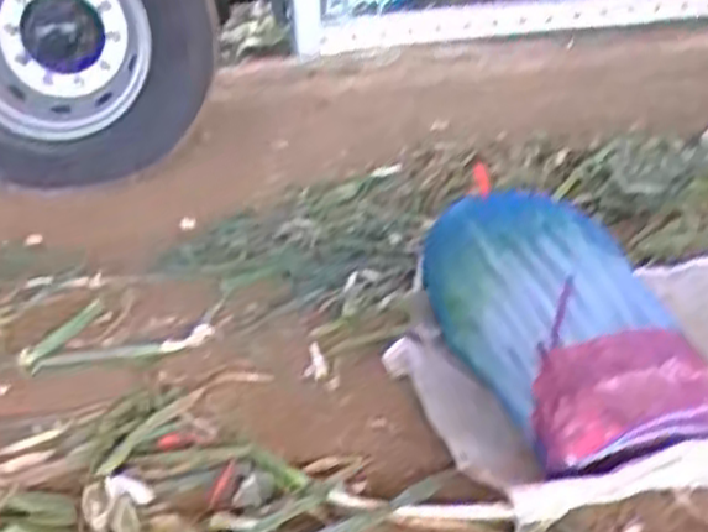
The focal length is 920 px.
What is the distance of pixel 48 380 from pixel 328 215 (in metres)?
1.098

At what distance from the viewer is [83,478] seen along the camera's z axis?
129.3 cm

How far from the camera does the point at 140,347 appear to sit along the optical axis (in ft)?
5.511

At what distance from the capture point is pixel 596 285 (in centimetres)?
142.3

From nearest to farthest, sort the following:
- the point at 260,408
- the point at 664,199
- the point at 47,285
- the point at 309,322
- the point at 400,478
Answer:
the point at 400,478, the point at 260,408, the point at 309,322, the point at 47,285, the point at 664,199

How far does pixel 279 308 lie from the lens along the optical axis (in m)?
1.788

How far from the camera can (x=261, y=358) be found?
1650 millimetres

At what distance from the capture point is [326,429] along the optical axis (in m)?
1.419

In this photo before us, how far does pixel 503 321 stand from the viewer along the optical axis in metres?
1.477

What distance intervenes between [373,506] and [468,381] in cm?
40.8

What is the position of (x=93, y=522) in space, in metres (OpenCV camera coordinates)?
(-0.336, 0.330, 1.174)

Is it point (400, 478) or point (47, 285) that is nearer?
point (400, 478)

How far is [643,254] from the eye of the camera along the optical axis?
6.751 feet

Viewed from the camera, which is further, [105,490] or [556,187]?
[556,187]

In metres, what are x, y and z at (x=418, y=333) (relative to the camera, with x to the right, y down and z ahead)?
(0.113, 0.118, 1.620)

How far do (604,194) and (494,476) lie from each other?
1.167 m

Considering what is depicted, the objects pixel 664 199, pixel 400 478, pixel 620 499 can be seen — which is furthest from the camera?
pixel 664 199

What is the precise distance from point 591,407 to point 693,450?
0.151m

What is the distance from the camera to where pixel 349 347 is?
1650 millimetres

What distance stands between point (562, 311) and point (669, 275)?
0.611 metres

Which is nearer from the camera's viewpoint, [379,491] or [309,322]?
[379,491]

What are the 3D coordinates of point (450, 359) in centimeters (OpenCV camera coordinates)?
(16.5, 16.0, 158.5)

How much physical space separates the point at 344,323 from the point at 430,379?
238 mm
